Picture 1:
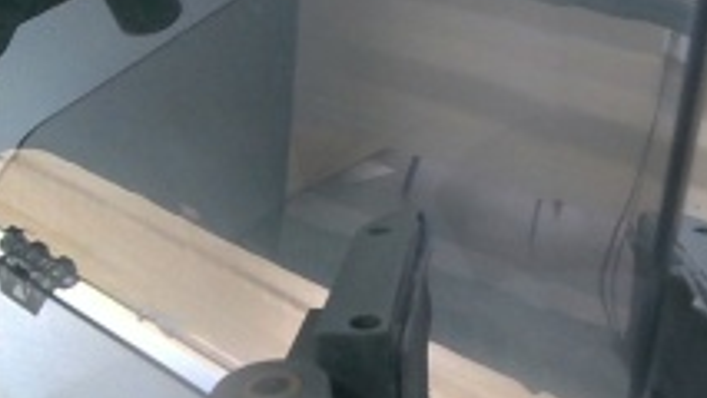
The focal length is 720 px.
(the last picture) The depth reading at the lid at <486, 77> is 9.1 cm.
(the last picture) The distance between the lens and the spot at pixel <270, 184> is 14.6 cm.
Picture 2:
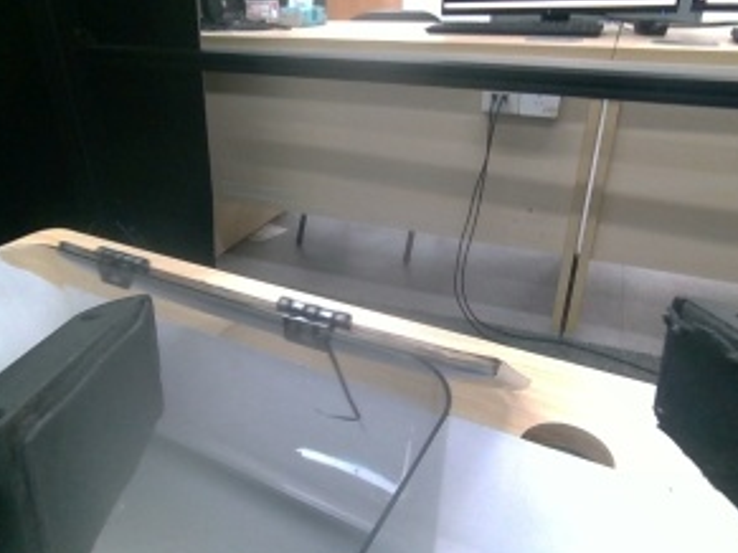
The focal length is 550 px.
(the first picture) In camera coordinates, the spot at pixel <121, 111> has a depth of 17.9 cm.
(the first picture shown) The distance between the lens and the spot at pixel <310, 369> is 7.1 cm.
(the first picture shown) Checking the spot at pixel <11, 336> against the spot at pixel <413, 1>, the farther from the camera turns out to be the spot at pixel <11, 336>.
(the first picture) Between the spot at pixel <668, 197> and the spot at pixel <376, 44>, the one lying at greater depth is the spot at pixel <376, 44>.
